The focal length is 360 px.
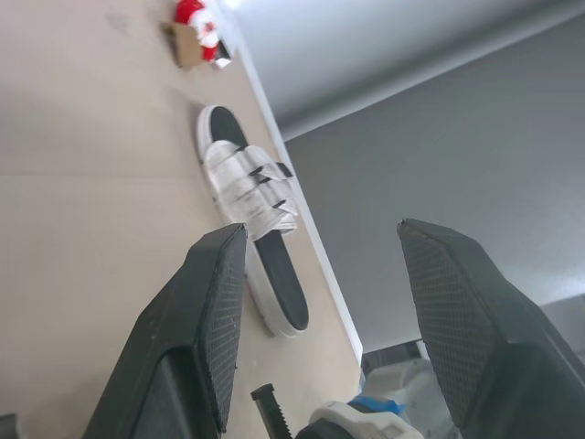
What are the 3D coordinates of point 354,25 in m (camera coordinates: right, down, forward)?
(0.149, -0.486, 0.910)

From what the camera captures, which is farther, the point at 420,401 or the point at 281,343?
the point at 281,343

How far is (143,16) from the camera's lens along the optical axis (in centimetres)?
35.5

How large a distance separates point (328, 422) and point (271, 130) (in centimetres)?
56.4

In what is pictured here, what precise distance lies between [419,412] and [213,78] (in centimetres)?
44.2

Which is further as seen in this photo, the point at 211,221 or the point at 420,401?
the point at 211,221

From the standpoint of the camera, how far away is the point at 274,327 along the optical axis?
0.363 meters

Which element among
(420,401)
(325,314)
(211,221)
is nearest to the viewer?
(420,401)

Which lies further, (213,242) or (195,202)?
(195,202)

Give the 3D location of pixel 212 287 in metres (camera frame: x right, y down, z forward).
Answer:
(-0.016, 0.013, 0.068)

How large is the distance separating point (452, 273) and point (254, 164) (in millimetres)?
291

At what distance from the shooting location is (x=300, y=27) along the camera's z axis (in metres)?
0.847

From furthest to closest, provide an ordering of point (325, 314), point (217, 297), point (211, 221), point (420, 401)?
1. point (325, 314)
2. point (211, 221)
3. point (420, 401)
4. point (217, 297)

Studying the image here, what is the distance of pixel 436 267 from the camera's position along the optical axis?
80 mm

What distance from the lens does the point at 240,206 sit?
0.345 meters

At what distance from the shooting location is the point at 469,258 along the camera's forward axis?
7.3cm

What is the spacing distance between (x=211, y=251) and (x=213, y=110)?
1.005 feet

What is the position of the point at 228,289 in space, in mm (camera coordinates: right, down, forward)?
(-14, 15, 78)

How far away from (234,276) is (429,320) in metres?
0.048

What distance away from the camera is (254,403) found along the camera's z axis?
28.5 centimetres

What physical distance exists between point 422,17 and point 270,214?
2.971ft

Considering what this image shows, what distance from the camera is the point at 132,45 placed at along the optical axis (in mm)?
314

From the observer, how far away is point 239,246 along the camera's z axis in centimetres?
9.4
